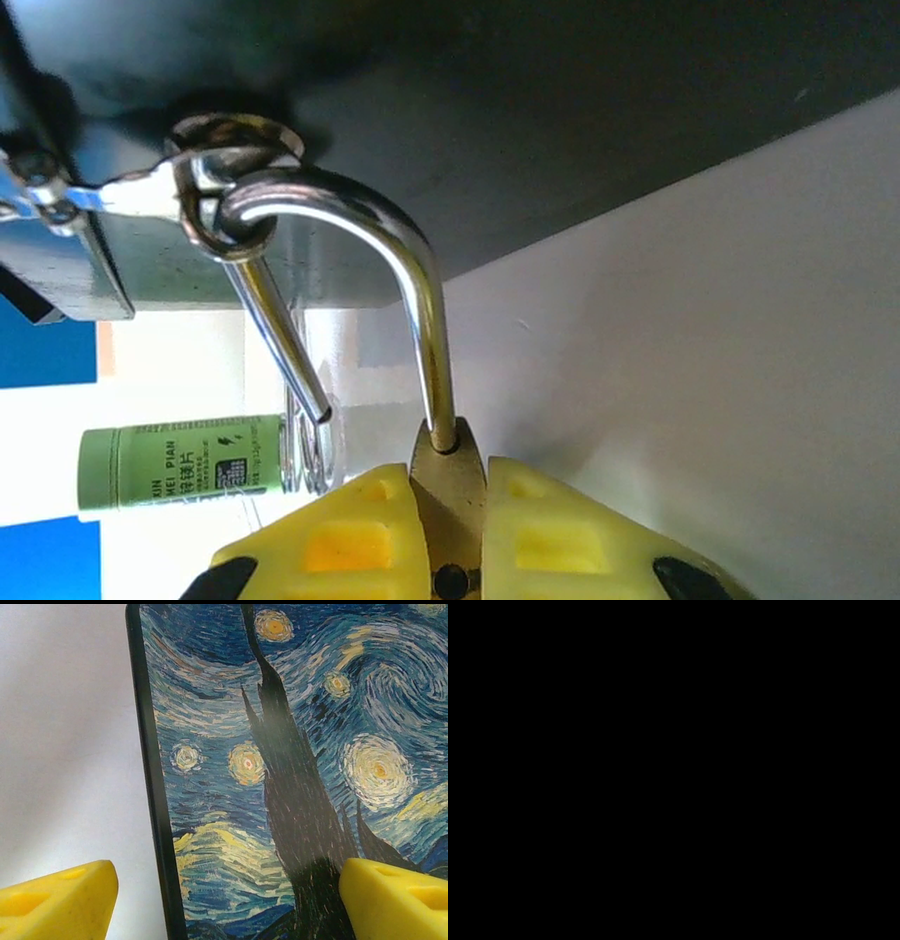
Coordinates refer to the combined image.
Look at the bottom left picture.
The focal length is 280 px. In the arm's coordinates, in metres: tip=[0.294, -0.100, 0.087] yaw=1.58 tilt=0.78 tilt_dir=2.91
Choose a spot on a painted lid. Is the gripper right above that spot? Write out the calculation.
Painted lid: at (279, 744)
Going straight down, the gripper lands at: (228, 873)
Error right in the image ≈ 0.017 m
Error up in the image ≈ 0.046 m
Image right, in the arm's axes = (cos(yaw), sin(yaw)) = (cos(1.58), sin(1.58)) = (-0.009, 1.000)
Image up, in the arm's axes = (-sin(yaw), cos(yaw)) = (-1.000, -0.009)
Move = error right × image right + error up × image up = 0.017 × (-0.009, 1.000) + 0.046 × (-1.000, -0.009) = (-0.046, 0.017) m
Goal = tip + move = (0.294, -0.100) + (-0.046, 0.017) = (0.248, -0.083) m
Distance to move = √((-0.046)² + 0.017²) = 0.049 m
Lined up (within 0.02 m)? 0.049 ≥ 0.02, so no
